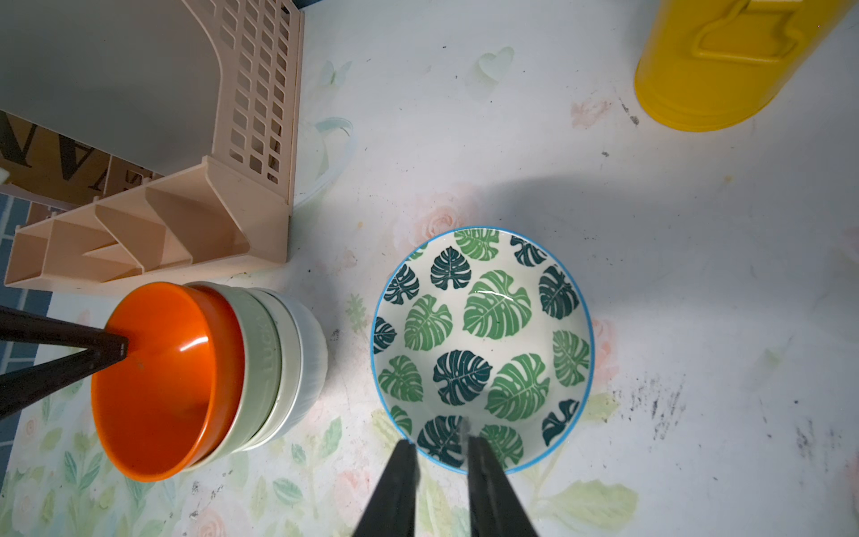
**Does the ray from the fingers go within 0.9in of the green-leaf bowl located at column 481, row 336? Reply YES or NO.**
NO

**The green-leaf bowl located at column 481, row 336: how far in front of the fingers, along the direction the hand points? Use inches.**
4.4in

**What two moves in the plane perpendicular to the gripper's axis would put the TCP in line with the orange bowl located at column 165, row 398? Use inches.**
7.8in to the left, 3.3in down

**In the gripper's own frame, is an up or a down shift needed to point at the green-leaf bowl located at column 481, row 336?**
down

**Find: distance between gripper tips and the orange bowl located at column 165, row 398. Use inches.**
9.2in

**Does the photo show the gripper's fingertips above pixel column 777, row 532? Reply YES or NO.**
YES

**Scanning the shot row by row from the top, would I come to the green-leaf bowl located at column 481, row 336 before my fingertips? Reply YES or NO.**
YES

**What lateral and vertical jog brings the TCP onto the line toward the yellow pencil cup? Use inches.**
6.4in to the right, 4.7in up

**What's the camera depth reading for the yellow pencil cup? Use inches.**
6.7in

